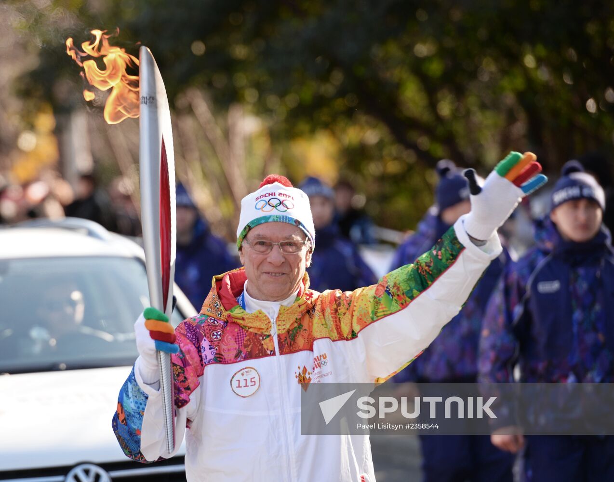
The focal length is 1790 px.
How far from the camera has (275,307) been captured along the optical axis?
18.0 feet

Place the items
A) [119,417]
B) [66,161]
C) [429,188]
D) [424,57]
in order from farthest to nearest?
[66,161] > [429,188] > [424,57] > [119,417]

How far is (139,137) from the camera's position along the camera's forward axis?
5.71 meters

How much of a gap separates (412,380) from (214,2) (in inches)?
365

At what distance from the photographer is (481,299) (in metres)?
10.6

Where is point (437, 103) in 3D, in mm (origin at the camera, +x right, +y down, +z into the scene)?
(1750, -1840, 23969)

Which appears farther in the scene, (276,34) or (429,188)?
(429,188)

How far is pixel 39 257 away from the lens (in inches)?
379

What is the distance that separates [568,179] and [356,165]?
1932 centimetres

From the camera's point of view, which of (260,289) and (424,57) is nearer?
(260,289)

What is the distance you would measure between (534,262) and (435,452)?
60.7 inches

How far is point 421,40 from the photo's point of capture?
57.1ft

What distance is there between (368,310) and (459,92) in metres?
16.7

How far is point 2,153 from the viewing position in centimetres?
5956

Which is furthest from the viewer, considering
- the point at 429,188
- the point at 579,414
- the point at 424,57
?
the point at 429,188

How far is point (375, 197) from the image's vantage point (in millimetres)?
30687

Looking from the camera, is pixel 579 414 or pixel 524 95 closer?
pixel 579 414

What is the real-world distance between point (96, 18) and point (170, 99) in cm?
553

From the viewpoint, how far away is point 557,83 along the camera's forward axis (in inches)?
738

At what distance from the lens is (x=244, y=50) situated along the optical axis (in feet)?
68.3

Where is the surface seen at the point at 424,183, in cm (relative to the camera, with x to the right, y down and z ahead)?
(186, -91, 2834)

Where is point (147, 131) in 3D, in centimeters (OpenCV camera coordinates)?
(-50, -34, 561)

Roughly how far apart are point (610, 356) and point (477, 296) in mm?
2237
